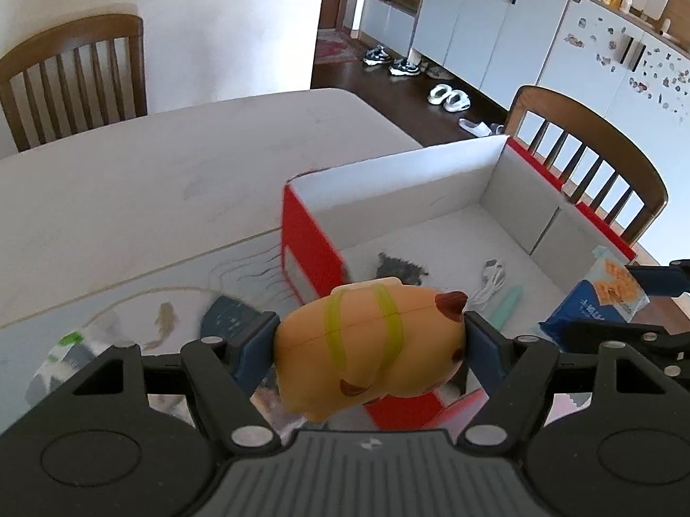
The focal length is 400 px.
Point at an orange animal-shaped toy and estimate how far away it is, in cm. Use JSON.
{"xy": [369, 340], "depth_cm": 11.5}
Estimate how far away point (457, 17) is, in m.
2.113
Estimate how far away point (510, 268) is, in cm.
43.5
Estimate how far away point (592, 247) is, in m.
0.375
